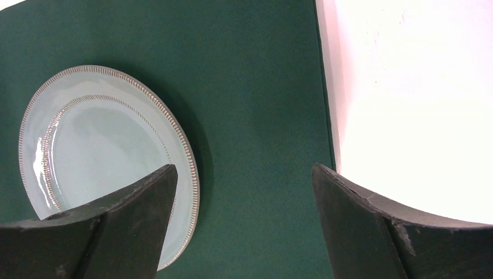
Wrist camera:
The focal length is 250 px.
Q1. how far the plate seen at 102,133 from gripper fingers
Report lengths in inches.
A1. Approximately 7.2in.

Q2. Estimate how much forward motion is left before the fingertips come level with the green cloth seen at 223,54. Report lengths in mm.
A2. Still 110mm.

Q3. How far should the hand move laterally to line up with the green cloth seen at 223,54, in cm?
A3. For the green cloth seen at 223,54: 1.7cm to the left.

